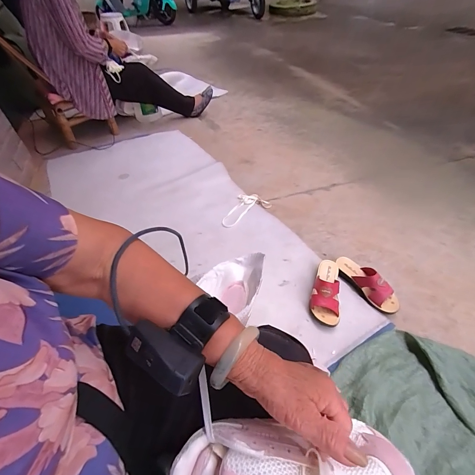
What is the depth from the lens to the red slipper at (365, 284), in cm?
90.1
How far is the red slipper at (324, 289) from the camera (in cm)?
87.7
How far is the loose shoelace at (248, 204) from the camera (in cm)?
122.1
